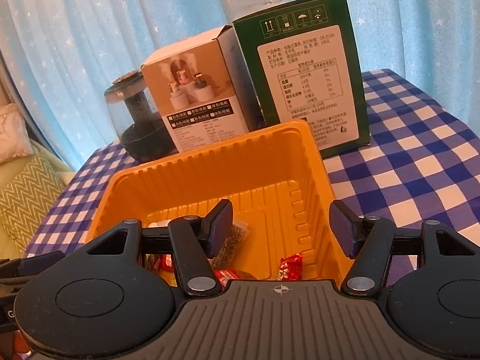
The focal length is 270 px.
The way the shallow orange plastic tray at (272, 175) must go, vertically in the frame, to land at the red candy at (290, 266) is down.
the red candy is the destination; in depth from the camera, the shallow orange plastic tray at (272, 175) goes closer
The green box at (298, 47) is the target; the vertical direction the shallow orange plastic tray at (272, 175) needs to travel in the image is up.
